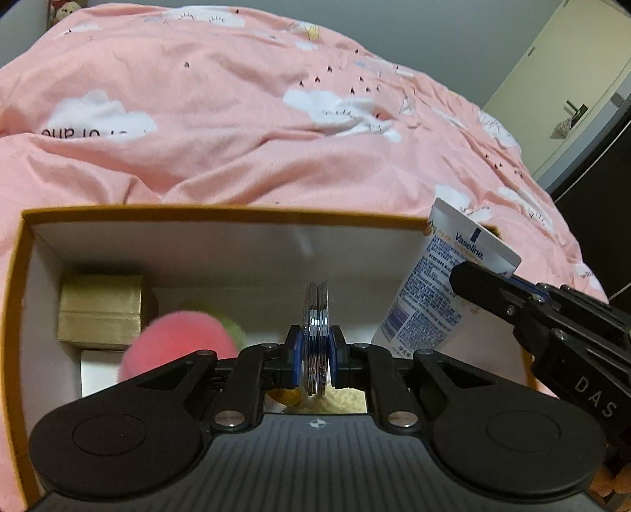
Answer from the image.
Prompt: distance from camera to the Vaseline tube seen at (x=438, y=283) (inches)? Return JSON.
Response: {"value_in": 6.2}

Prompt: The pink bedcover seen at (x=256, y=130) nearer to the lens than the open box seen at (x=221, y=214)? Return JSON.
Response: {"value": false}

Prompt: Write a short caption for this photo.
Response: Gripper holding a tube over an open box

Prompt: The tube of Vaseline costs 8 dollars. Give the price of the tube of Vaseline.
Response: 8 dollars

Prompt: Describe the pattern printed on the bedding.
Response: white clouds with small dark drops

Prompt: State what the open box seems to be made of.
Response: It seems to be made of cardboard.

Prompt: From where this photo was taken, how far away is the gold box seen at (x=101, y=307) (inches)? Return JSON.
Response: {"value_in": 5.3}

